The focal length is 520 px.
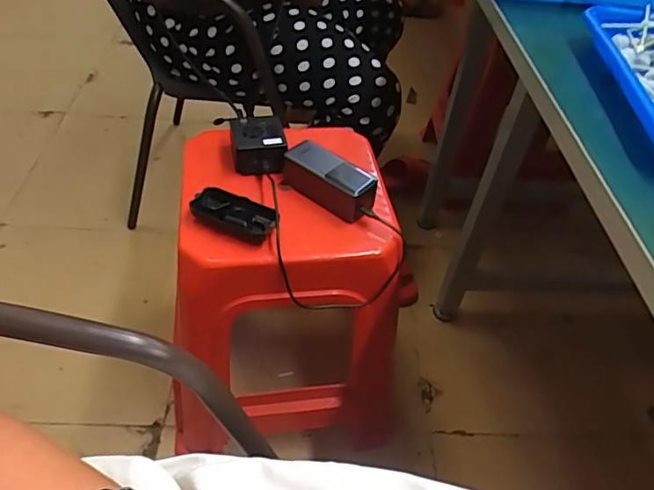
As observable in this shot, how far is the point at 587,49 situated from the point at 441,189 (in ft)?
2.753

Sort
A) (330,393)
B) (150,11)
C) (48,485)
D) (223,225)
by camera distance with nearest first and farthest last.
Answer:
(48,485), (223,225), (330,393), (150,11)

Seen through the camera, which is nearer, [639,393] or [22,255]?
[639,393]

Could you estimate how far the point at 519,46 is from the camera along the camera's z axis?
515 mm

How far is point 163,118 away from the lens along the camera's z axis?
1848mm

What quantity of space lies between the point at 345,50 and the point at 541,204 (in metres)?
0.671

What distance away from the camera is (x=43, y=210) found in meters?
1.381

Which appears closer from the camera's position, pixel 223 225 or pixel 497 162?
pixel 223 225

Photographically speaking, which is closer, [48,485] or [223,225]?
[48,485]

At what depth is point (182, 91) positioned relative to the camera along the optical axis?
1171 millimetres

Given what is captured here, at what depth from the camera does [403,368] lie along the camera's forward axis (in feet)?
3.558

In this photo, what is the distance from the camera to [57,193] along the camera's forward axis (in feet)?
4.571

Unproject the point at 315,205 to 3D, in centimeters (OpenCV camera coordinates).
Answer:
(-1.7, -5.6, 72.5)

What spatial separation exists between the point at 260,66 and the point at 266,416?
65.1 cm

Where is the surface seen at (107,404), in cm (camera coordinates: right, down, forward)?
(-43.5, 31.6, 103.3)

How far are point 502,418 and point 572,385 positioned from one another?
7.75 inches

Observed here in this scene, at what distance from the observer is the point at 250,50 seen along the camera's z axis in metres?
1.011

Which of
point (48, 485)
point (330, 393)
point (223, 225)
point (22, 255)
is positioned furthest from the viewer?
point (22, 255)

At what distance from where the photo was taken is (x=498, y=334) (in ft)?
3.964

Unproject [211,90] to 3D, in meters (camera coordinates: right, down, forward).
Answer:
(-0.245, -0.327, 1.104)

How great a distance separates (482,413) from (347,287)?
1.743 feet

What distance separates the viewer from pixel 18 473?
0.268 metres
